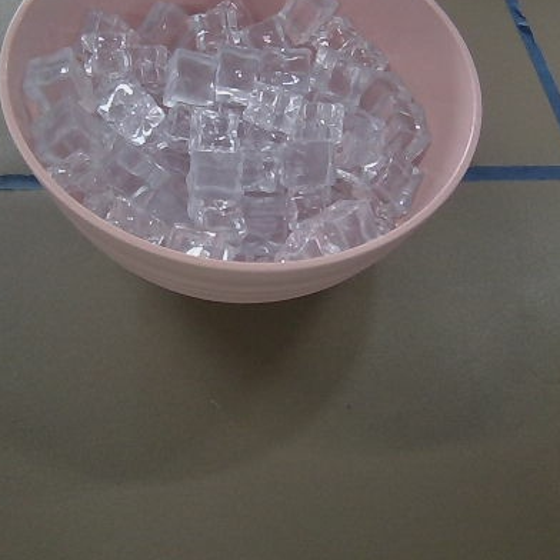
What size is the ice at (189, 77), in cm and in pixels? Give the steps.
Physical span ≈ 2.5 cm
Endpoints: (188, 103), (191, 51)
Apparent span = √((191 − 188)² + (103 − 51)²) = 52 px
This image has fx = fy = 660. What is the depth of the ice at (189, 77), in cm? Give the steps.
Distance from the camera = focal length × physical span / apparent span = 660 × 2.5 / 52 = 31.7 cm
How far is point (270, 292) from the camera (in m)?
0.254
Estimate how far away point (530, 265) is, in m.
0.358
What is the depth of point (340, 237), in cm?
27.5
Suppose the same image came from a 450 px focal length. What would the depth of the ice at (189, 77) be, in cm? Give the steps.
Distance from the camera = focal length × physical span / apparent span = 450 × 2.5 / 52 = 21.6 cm
